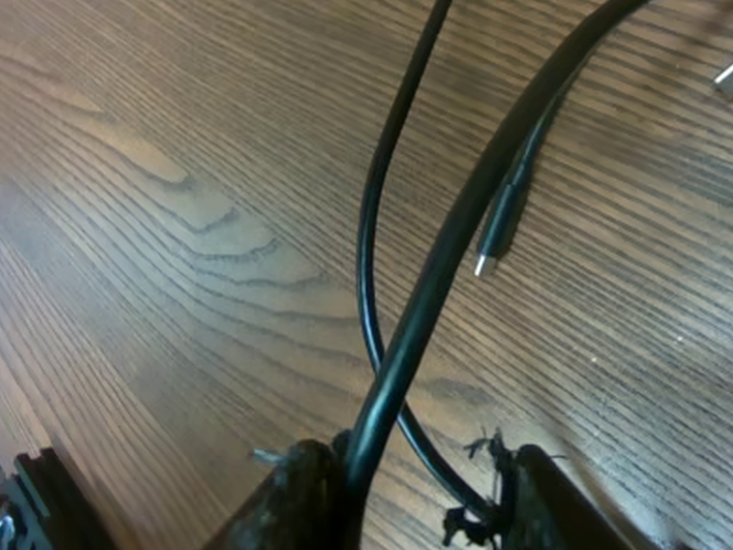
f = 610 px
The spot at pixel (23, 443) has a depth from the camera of 42.8 centimetres.
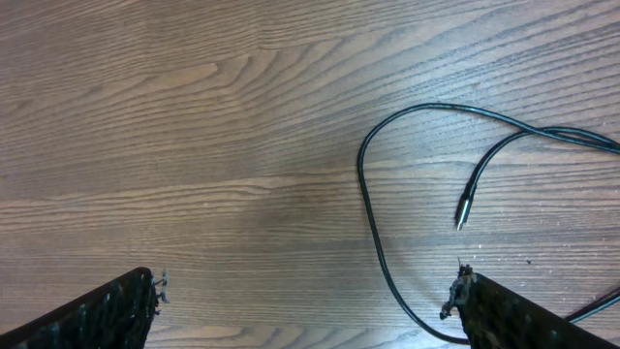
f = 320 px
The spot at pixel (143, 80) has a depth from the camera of 34.4 centimetres.
